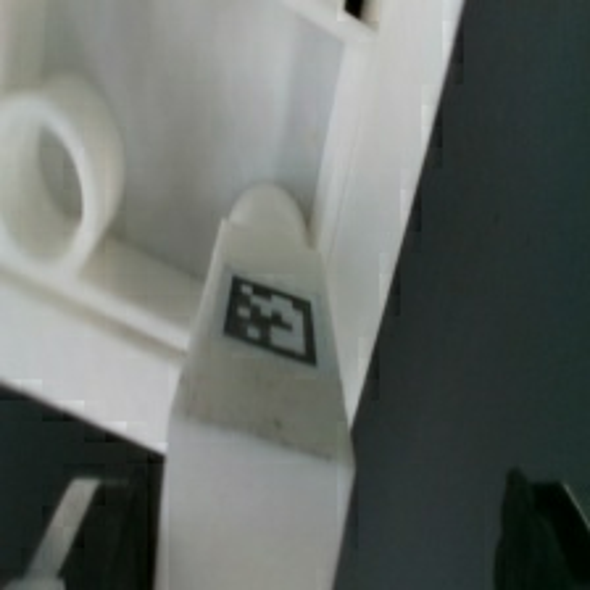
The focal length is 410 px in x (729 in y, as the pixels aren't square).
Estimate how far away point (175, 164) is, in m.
0.15
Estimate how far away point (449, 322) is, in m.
0.17
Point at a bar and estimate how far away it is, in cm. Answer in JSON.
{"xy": [264, 343], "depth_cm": 8.7}
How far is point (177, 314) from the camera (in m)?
0.14
